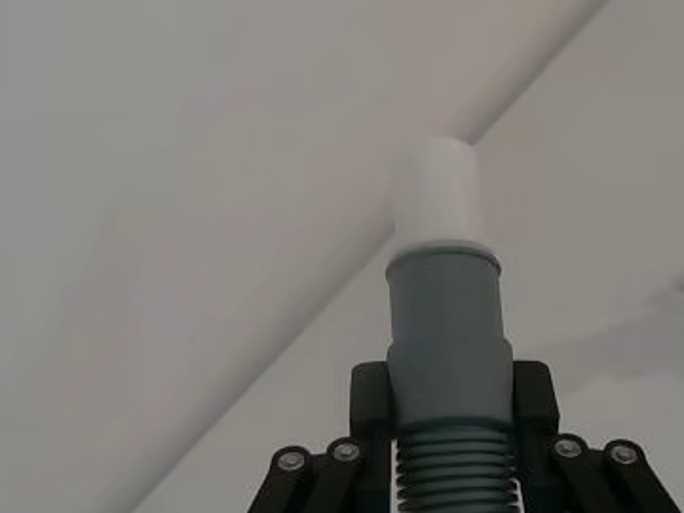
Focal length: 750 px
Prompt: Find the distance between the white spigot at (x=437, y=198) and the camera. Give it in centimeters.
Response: approximately 15.6 cm

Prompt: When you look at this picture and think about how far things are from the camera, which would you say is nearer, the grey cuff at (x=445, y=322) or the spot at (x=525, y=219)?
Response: the grey cuff at (x=445, y=322)

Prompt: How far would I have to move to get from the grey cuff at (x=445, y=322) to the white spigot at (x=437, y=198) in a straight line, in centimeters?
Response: approximately 2.7 cm

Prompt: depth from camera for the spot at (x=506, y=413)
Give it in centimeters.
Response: approximately 13.9 cm

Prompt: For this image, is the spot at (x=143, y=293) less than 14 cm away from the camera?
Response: no

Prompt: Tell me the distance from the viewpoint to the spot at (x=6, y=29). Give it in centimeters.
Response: approximately 27.1 cm

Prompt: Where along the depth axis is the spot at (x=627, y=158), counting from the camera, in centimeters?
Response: approximately 42.8 cm

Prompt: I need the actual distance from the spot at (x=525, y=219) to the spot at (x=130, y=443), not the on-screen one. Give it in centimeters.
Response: approximately 23.6 cm

